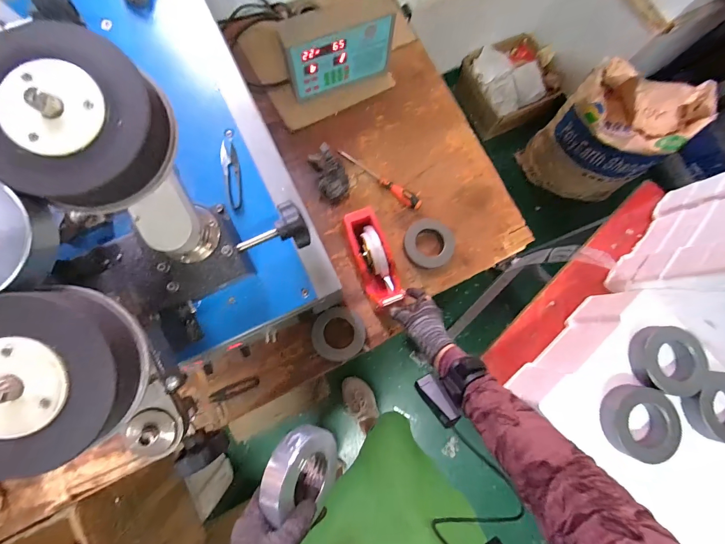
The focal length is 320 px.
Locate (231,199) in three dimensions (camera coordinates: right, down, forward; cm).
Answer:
(-19.2, -10.6, 46.2)

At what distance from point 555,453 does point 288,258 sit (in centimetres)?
40.1

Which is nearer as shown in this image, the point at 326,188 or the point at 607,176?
the point at 326,188

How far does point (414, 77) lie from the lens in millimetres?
738

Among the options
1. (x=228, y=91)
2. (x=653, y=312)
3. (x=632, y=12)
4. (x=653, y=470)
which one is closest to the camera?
(x=228, y=91)

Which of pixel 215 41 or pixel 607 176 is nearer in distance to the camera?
pixel 215 41

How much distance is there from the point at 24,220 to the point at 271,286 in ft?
0.89

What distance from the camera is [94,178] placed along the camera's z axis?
24.3 cm

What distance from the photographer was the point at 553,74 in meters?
1.29

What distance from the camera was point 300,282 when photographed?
474mm

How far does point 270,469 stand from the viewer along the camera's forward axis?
1.121ft

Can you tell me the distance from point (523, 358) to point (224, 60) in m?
0.74

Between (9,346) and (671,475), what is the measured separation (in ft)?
3.42

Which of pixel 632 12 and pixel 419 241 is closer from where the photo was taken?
pixel 419 241

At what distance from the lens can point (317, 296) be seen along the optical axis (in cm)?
49.2

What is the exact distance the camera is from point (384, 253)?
0.58 m

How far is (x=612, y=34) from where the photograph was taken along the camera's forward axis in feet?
3.57

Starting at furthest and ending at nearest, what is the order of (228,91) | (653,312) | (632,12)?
(632,12) > (653,312) > (228,91)

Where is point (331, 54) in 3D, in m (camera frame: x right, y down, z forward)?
(-0.062, -0.436, 0.633)

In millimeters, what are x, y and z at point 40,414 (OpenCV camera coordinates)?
(-232, 103, 227)

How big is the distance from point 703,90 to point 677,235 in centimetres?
62.6

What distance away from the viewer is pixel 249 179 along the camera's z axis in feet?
1.55

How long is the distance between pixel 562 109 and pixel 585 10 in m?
0.36
